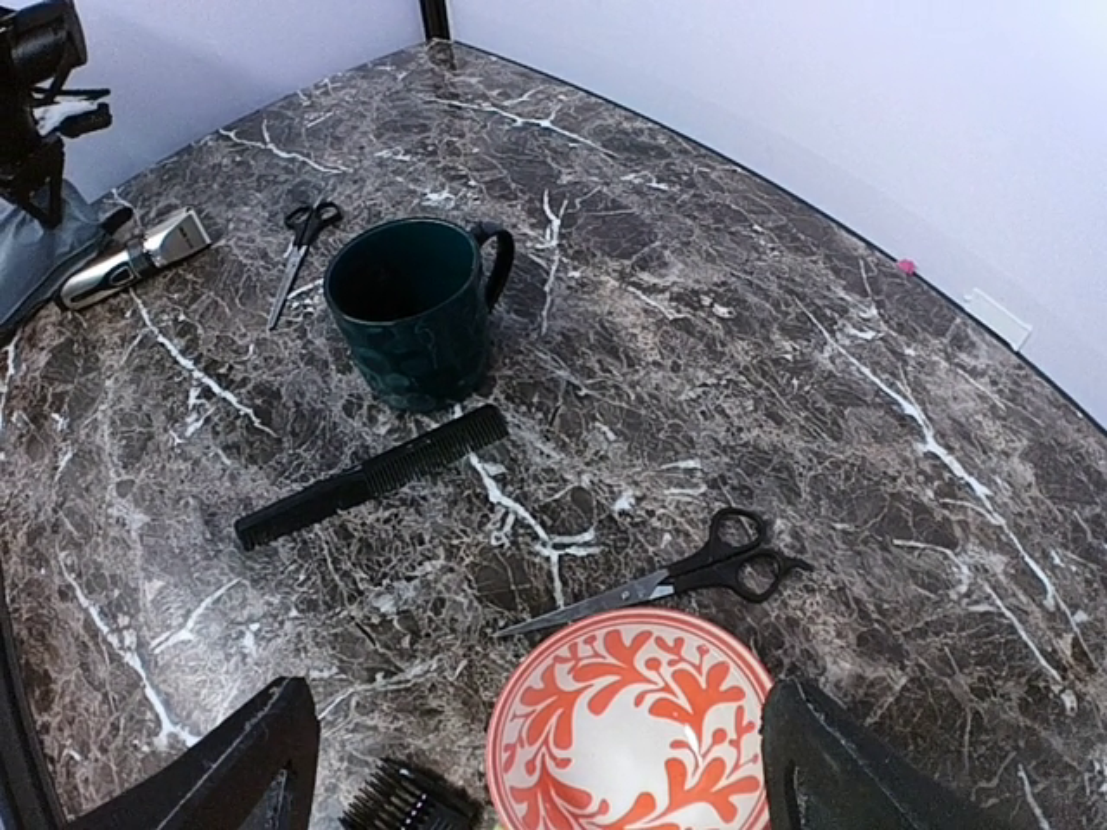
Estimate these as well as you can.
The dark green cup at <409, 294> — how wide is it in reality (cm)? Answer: Around 8.8 cm, I'd say.
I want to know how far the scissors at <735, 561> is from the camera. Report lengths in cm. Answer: It's 28.7 cm away.
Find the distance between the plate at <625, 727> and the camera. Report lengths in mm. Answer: Roughly 236 mm.
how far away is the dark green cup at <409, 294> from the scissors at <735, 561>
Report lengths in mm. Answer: Estimated: 253 mm.
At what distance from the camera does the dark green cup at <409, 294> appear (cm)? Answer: I'd say 37.0 cm.
